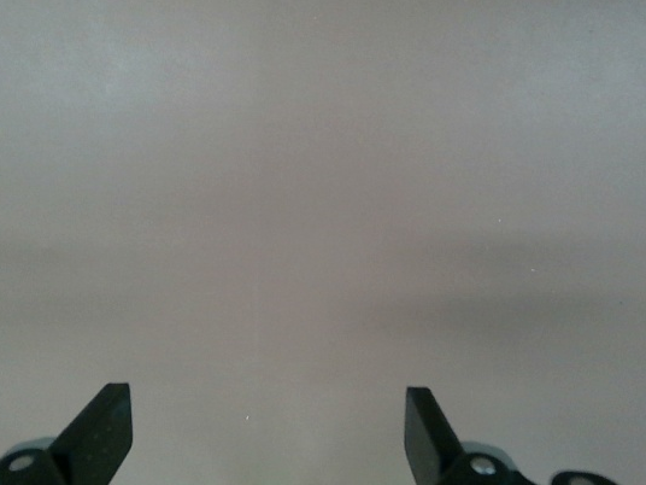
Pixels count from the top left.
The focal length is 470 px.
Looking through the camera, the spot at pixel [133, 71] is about 54.0 cm away.
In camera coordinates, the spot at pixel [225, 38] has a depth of 53.4 cm.
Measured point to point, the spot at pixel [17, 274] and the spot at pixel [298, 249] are 37.0 cm apart.
